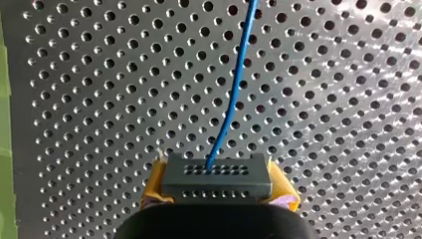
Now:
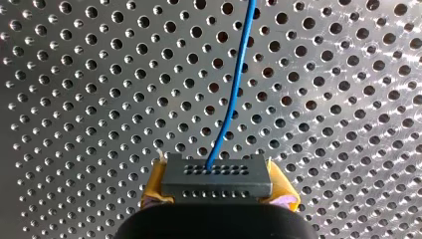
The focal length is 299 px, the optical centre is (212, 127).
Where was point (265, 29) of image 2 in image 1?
[266, 27]
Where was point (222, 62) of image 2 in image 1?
[228, 58]
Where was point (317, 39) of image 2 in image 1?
[313, 35]
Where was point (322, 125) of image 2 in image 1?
[320, 113]
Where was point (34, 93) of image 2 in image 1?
[56, 90]
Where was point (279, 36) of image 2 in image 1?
[279, 33]
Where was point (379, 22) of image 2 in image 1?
[367, 19]
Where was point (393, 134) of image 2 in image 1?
[383, 120]
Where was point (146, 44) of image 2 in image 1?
[160, 43]
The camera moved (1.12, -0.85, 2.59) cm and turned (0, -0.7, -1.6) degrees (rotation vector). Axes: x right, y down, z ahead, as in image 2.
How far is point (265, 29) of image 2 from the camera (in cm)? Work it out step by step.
Match in image 1: (266, 27)
Lens distortion: small
Corrected for the turn = (266, 27) rotated by (0, 0.7, 1.6) degrees = (273, 28)
Shift in x = 273 - 265 = 8 px, too small to triangulate
Depth ≈ 22.8 cm
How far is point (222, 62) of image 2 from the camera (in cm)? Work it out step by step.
Match in image 1: (228, 58)
Lens distortion: small
Corrected for the turn = (228, 58) rotated by (0, 0.7, 1.6) degrees = (234, 58)
Shift in x = 234 - 222 = 12 px
Pixels from centre = 234 - 212 = 22 px
Depth = (focal length · move right - pixels from centre · move ahead) / shift = (299 · 1.12 - 22 · 2.59) / 12 = (334.88 - 56.98) / 12 = 277.9 / 12 = 23.2 cm
